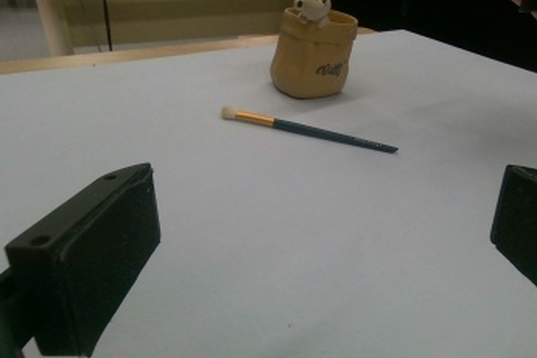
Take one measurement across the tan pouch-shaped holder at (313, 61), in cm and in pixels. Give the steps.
Physical size ≈ 7.4 cm
Edges: (279, 34), (351, 52)
Size in pixels = √((351 − 279)² + (52 − 34)²) = 74 px
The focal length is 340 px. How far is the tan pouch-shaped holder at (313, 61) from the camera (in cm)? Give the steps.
Distance from the camera = focal length × physical size ÷ size in pixels = 340 × 7.4 ÷ 74 = 34.0 cm
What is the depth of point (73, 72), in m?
0.338
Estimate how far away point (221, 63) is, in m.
0.413
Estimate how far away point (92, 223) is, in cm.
6.4
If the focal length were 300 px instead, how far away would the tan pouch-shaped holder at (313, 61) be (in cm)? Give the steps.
Distance from the camera = focal length × physical size ÷ size in pixels = 300 × 7.4 ÷ 74 = 30.0 cm
